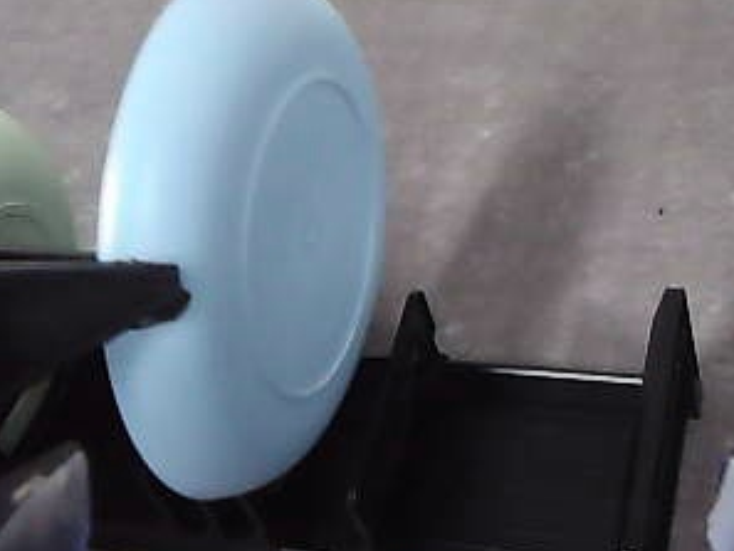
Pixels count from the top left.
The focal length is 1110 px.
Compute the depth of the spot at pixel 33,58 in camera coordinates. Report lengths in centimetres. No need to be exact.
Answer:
85 centimetres
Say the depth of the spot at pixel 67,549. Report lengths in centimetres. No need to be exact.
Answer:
12 centimetres
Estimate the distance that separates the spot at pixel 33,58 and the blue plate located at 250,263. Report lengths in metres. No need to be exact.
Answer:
0.54 metres
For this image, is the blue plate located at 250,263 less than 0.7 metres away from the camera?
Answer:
Yes
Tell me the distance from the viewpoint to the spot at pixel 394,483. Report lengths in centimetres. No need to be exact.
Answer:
49 centimetres
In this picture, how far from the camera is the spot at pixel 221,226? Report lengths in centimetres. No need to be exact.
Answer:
36 centimetres
